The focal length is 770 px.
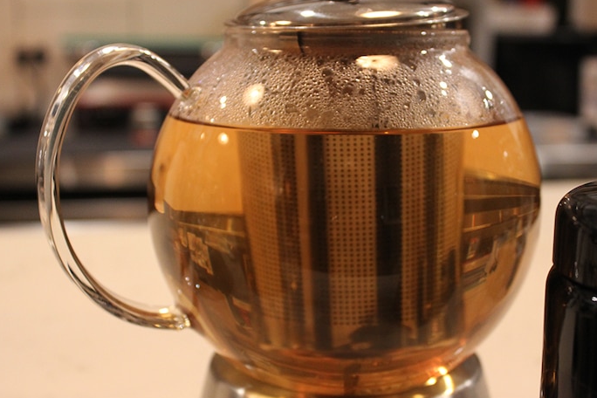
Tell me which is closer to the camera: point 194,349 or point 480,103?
point 480,103

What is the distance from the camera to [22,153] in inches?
71.4

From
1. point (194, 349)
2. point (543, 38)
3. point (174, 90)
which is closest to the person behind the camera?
point (174, 90)

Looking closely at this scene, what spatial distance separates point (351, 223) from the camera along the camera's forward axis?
37cm

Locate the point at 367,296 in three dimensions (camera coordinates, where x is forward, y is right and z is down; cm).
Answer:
(37, 3, 5)

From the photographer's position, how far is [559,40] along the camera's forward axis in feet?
7.89

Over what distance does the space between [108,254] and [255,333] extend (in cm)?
50

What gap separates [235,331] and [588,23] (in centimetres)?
256

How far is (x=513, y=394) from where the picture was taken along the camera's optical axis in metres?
0.54

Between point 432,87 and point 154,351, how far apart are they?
0.34 metres

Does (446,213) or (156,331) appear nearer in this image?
(446,213)

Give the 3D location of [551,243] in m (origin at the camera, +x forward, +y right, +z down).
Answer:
(0.84, 0.28, 0.05)

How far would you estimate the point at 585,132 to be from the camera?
2098 mm

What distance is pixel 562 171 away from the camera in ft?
5.93

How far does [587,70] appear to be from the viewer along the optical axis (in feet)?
6.89

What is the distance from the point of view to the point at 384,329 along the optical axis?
0.38m

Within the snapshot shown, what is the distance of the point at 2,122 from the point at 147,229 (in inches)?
51.7

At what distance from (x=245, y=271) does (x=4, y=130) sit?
6.32 ft

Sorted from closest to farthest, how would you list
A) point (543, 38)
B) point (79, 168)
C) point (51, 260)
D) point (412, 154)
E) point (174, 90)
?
point (412, 154) → point (174, 90) → point (51, 260) → point (79, 168) → point (543, 38)

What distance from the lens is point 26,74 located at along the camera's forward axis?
245 cm

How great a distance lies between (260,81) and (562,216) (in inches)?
7.0

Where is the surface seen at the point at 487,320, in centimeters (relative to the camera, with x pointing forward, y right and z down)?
(43, 11, 7)
